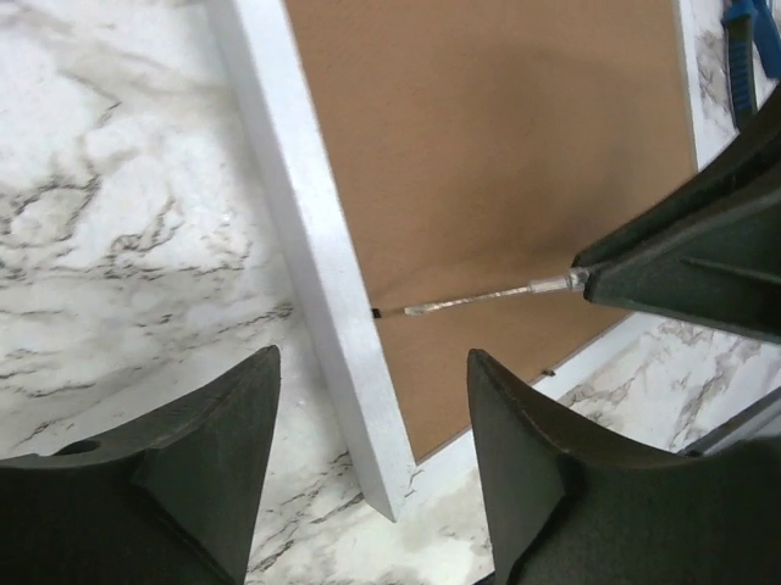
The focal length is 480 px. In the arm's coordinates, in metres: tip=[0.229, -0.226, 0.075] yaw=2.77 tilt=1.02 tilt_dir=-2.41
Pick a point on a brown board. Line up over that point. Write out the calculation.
Brown board: at (500, 131)
Where the gripper would land: (288, 342)
Error right in the image ≈ 0.104 m
Error up in the image ≈ 0.103 m
Image right, in the arm's axes = (cos(yaw), sin(yaw)) = (cos(2.77), sin(2.77)) = (-0.932, 0.363)
Image up, in the arm's axes = (-sin(yaw), cos(yaw)) = (-0.363, -0.932)
Move = error right · image right + error up · image up = 0.104 · (-0.932, 0.363) + 0.103 · (-0.363, -0.932) = (-0.134, -0.058) m
Goal = tip + move = (0.229, -0.226) + (-0.134, -0.058) = (0.095, -0.284) m
Length of the move = √((-0.134)² + (-0.058)²) = 0.146 m
Lined up before the move (within 0.02 m)? 0.146 ≥ 0.02, so no
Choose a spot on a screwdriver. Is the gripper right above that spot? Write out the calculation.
Screwdriver: at (574, 280)
Where the gripper would land: (288, 342)
Error right in the image ≈ 0.088 m
Error up in the image ≈ 0.026 m
Image right, in the arm's axes = (cos(yaw), sin(yaw)) = (cos(2.77), sin(2.77)) = (-0.932, 0.363)
Image up, in the arm's axes = (-sin(yaw), cos(yaw)) = (-0.363, -0.932)
Move = error right · image right + error up · image up = 0.088 · (-0.932, 0.363) + 0.026 · (-0.363, -0.932) = (-0.091, 0.008) m
Goal = tip + move = (0.229, -0.226) + (-0.091, 0.008) = (0.138, -0.218) m
Length of the move = √((-0.091)² + 0.008²) = 0.091 m
Lined up (within 0.02 m)? 0.091 ≥ 0.02, so no
